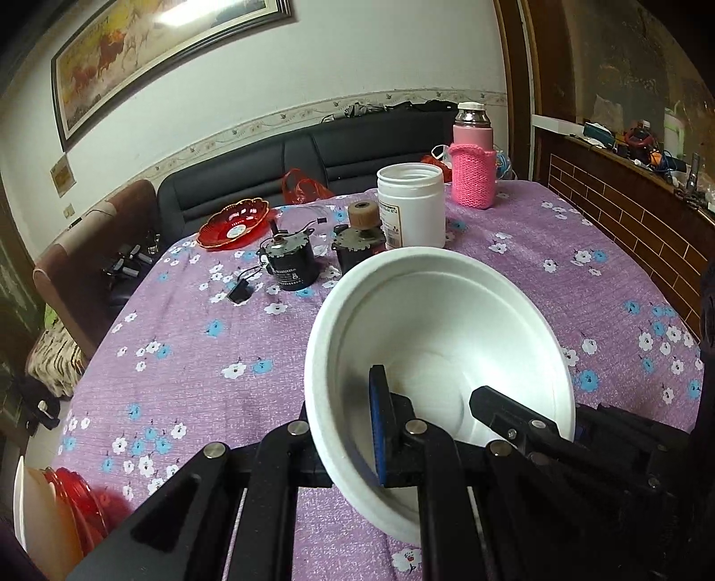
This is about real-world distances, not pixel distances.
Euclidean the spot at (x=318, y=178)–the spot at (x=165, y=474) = 1288 mm.
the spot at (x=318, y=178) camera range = 1217 mm.
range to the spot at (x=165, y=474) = 168 mm.
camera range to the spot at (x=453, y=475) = 58 mm.
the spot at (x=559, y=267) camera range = 282 mm.
